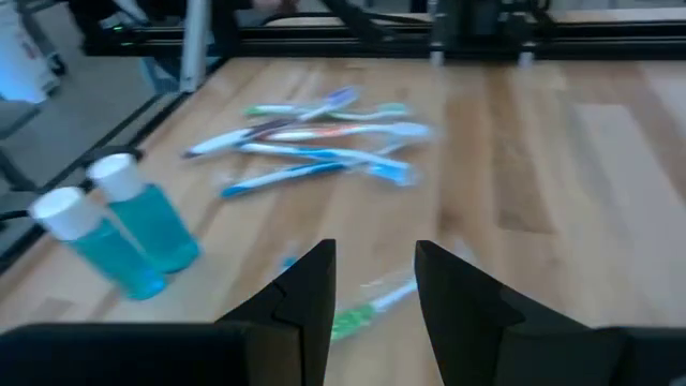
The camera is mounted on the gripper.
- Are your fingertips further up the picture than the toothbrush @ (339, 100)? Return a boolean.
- False.
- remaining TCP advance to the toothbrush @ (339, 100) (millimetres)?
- About 277 mm.
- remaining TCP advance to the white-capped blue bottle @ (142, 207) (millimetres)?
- About 100 mm.
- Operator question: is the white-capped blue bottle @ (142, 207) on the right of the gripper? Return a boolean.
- false
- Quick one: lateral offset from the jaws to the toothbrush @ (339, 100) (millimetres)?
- 15 mm left, more or less.
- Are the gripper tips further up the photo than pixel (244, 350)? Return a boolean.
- True.
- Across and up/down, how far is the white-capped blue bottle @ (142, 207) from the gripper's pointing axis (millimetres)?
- The gripper should go 135 mm left and 27 mm down.
